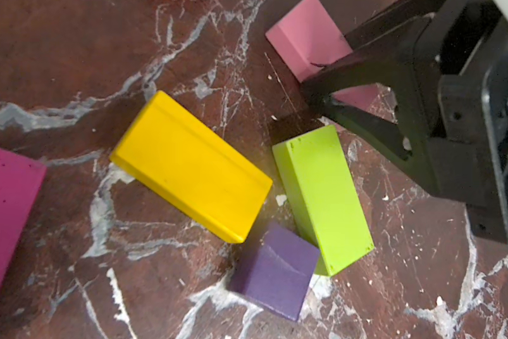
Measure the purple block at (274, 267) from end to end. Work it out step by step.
True span ≈ 3.1 cm
Endpoints: (244, 252), (308, 285)
Span in pixels = √((308 - 244)² + (285 - 252)²) = 72 px
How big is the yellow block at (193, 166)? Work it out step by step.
True span ≈ 5.9 cm
Endpoints: (132, 123), (258, 212)
Span in pixels = √((258 - 132)² + (212 - 123)²) = 154 px
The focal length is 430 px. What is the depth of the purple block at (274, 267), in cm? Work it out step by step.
Depth = focal length · true span / span in pixels = 430 · 3.1 / 72 = 18.5 cm
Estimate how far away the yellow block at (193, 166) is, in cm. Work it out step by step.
Depth = focal length · true span / span in pixels = 430 · 5.9 / 154 = 16.5 cm
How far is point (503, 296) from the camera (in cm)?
27.7
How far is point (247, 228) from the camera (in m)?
0.173
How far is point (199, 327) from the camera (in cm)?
17.0
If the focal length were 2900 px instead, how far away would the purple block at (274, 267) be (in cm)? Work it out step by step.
Depth = focal length · true span / span in pixels = 2900 · 3.1 / 72 = 124.9 cm
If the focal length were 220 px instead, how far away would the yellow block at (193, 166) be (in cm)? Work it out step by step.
Depth = focal length · true span / span in pixels = 220 · 5.9 / 154 = 8.4 cm
